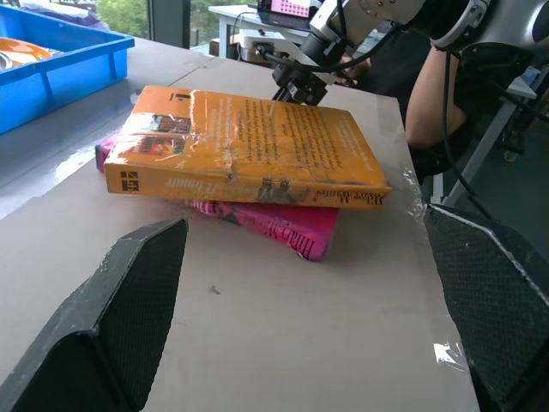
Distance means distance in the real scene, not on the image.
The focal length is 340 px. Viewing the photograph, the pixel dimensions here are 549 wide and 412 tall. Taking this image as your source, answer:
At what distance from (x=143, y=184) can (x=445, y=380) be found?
0.798 ft

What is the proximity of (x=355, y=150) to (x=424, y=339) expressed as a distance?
17.7cm

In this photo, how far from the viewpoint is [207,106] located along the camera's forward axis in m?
0.344

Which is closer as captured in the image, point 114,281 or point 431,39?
point 114,281

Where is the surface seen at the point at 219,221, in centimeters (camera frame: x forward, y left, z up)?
(28.3, 4.6, -1.2)

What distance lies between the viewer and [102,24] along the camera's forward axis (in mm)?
611

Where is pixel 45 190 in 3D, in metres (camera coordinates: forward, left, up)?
(0.293, 0.200, 0.014)

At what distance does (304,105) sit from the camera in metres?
0.389

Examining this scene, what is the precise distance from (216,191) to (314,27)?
0.726 ft

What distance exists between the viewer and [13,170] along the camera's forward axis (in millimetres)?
312

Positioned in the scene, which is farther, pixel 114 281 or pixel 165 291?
pixel 165 291

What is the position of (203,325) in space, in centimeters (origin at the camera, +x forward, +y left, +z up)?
(20.6, 4.3, -7.2)

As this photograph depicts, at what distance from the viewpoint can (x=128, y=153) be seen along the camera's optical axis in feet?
0.854

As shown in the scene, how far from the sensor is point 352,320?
222mm

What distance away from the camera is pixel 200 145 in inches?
11.21

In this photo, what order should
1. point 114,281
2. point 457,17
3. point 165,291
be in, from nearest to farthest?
point 114,281, point 165,291, point 457,17

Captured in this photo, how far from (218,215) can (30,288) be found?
0.448 ft

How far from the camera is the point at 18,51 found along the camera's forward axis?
478 mm

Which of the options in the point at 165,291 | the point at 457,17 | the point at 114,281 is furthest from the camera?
the point at 457,17

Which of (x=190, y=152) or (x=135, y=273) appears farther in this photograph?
(x=190, y=152)

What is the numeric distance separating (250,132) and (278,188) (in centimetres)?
7.9

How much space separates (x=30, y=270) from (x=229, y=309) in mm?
136

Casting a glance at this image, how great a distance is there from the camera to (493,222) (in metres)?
0.078
